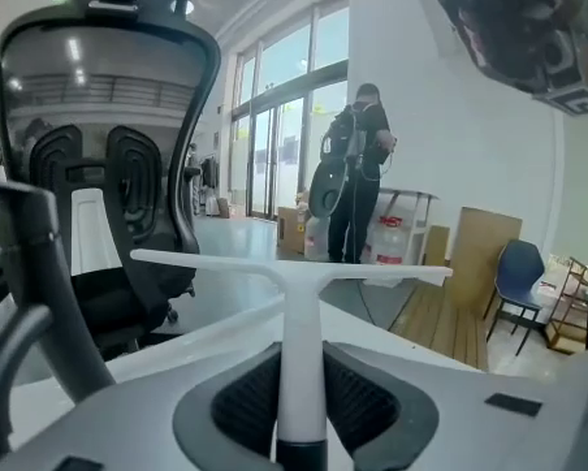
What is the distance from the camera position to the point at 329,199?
1.431 m

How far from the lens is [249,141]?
13.482 ft

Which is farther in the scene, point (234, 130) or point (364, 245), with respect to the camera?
point (234, 130)

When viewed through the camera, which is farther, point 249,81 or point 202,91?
point 249,81

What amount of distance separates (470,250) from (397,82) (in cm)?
198.3

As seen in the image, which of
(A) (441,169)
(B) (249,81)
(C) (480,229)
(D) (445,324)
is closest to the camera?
(D) (445,324)

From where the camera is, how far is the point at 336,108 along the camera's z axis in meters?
2.735

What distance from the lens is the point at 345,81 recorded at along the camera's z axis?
254.6 cm

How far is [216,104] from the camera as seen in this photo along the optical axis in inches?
167.88

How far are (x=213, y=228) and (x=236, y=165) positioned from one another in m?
1.951

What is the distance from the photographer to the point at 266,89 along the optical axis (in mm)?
3592

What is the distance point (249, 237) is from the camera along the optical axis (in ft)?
9.439

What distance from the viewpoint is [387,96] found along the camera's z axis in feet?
6.261

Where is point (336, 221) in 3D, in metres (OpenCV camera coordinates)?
(0.348, -0.115, 1.597)

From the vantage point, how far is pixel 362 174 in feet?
4.271

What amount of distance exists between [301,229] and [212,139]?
12.992ft

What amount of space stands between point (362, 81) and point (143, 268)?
113.33 inches

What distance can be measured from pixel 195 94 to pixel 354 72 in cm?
266.6

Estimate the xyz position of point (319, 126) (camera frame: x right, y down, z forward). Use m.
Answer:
(0.407, -1.783, 2.991)

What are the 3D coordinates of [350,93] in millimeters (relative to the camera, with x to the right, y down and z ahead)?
(717, -1848, 2189)

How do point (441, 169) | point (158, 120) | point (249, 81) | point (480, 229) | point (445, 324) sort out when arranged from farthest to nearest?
1. point (249, 81)
2. point (441, 169)
3. point (480, 229)
4. point (445, 324)
5. point (158, 120)

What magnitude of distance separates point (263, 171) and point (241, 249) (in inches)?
87.11

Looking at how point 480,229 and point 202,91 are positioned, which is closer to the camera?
point 202,91
